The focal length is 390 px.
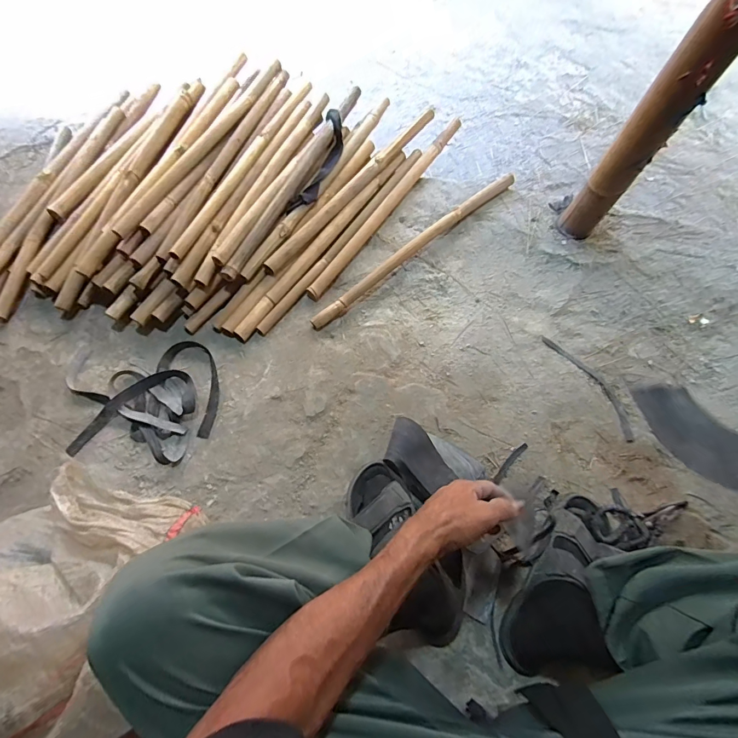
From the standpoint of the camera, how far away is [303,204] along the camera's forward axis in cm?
93.0

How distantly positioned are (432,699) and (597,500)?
0.484 meters

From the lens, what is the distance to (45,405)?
2.668 ft

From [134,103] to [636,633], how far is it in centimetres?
165.1

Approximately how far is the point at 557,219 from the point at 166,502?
1.077m

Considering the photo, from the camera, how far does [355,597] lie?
1.116 ft

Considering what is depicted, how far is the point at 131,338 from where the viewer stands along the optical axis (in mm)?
892

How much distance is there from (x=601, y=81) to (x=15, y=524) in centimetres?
274.4

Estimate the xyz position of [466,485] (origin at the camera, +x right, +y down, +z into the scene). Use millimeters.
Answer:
(115, 138, 457)

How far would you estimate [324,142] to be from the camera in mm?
1016

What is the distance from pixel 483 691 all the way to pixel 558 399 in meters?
0.537

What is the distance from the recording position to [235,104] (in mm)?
1018

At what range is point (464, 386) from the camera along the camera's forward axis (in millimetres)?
818

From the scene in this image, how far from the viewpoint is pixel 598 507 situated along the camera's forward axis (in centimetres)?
69.5

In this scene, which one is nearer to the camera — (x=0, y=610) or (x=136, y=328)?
(x=0, y=610)

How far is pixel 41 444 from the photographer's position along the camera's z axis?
778 millimetres

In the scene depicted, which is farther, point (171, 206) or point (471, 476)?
point (171, 206)

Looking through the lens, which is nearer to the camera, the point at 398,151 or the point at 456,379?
the point at 456,379

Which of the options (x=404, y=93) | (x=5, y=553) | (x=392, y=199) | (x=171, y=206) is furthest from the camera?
(x=404, y=93)

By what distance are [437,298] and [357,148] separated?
46.6cm

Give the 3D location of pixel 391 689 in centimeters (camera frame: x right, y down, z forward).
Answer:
(2.3, 32.3, 39.1)

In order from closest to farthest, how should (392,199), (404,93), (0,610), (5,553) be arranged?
1. (0,610)
2. (5,553)
3. (392,199)
4. (404,93)

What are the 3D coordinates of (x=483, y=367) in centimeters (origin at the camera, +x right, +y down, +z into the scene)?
(24.8, -0.4, 84.4)
